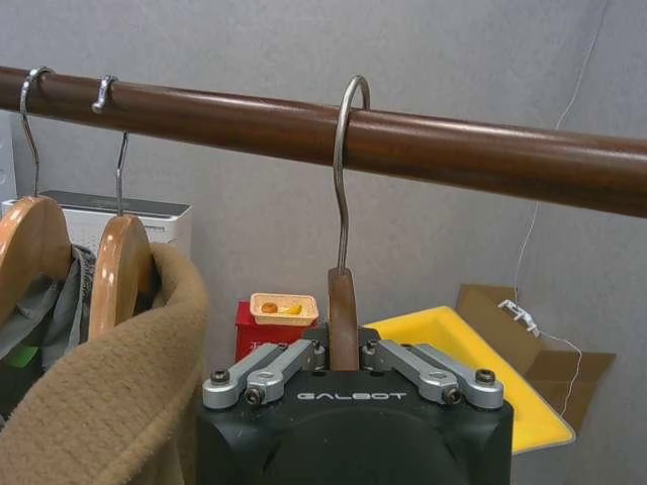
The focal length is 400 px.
- The point at 461,271 or the point at 147,177: which one is nearer the camera?
= point at 147,177
- If I drew a straight line from the point at 147,177 to the point at 425,257, how long would it be? Answer in metres.
= 1.31
- depth of the point at 321,87
Answer in metres.
= 1.64
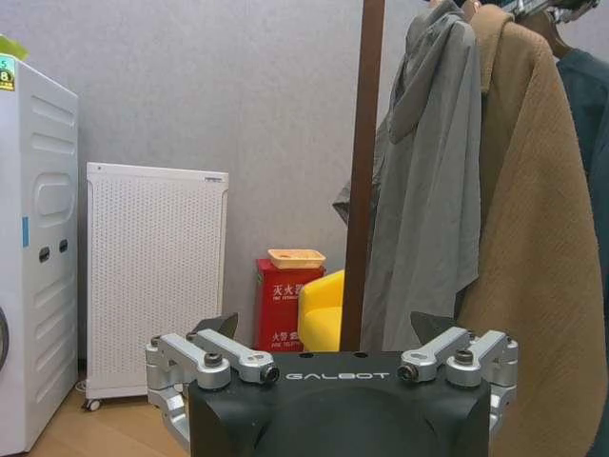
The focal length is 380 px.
- The point at 262,196 or the point at 97,327: which one is nearer the camera?
= point at 97,327
- If I drew a straight line from the red box at 285,305 to the point at 97,327, how long would it be? Answer in metres.
= 0.88
- depth of the point at 116,351
Answer in metres.
= 1.57
